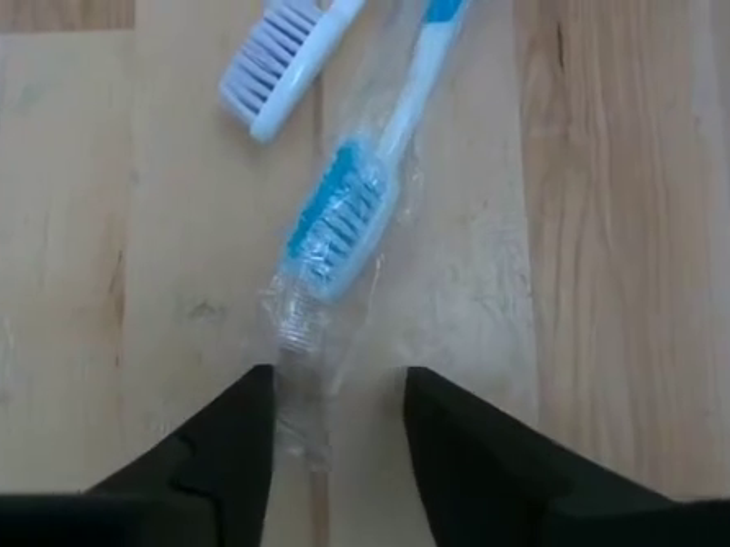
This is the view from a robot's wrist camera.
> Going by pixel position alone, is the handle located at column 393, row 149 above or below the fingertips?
above
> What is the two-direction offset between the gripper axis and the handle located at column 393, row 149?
right: 0.5 in, up: 1.8 in
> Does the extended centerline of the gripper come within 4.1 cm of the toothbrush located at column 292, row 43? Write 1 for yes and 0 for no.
0
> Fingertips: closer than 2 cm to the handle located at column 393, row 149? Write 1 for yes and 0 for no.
0
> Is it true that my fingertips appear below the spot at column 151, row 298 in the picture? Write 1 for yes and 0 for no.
1
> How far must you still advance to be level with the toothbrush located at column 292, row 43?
1.1 in
